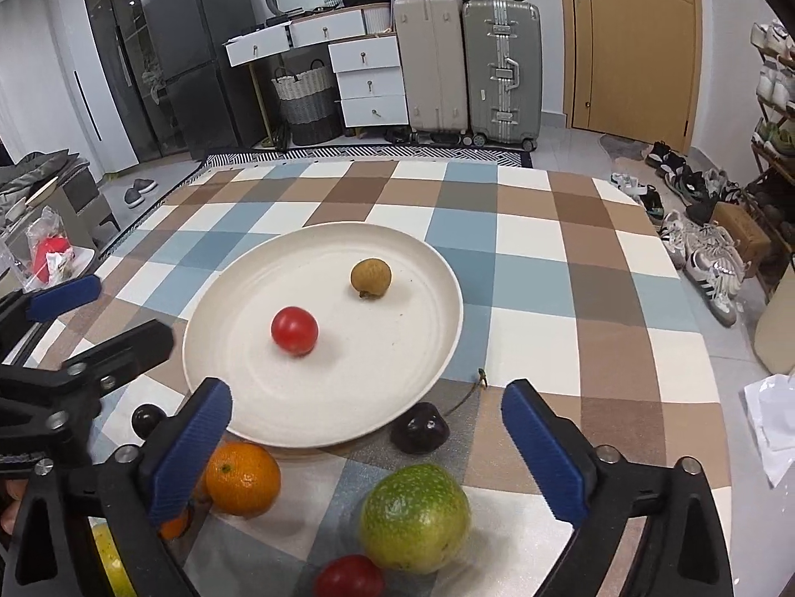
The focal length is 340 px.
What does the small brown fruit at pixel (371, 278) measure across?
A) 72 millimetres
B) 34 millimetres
B
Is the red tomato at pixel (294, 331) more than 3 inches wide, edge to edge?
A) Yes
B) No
B
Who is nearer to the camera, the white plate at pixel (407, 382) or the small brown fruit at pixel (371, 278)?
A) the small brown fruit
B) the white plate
B
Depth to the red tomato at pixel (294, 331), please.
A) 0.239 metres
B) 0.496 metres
A
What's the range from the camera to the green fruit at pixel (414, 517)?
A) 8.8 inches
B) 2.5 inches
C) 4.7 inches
C
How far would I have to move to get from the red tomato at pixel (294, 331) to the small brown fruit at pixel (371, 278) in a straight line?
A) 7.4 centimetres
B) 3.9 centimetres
A
